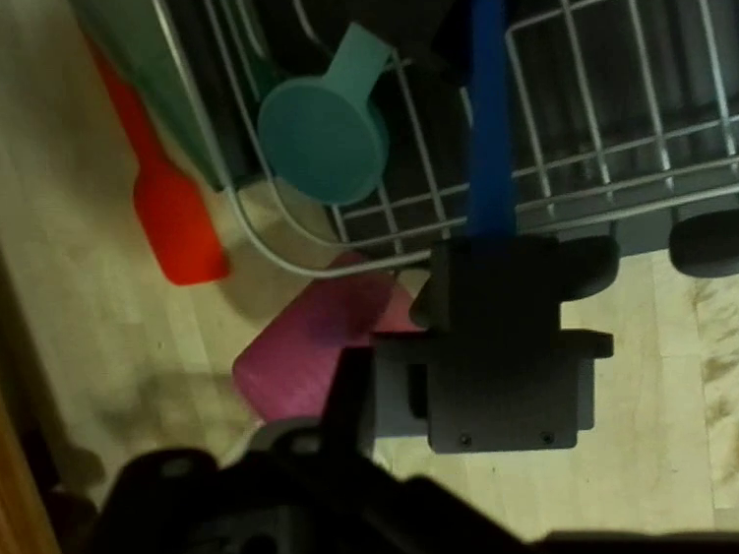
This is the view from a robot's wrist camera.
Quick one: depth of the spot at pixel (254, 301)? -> 0.529 m.
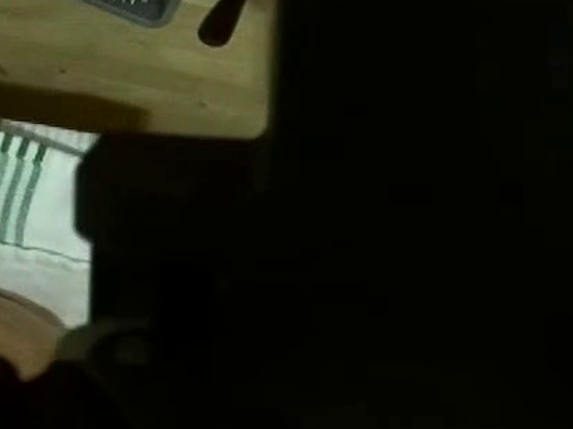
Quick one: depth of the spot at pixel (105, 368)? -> 0.117 m.
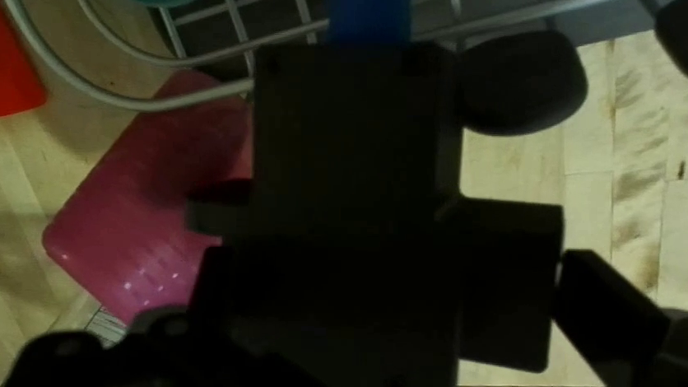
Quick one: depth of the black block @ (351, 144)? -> 0.148 m.
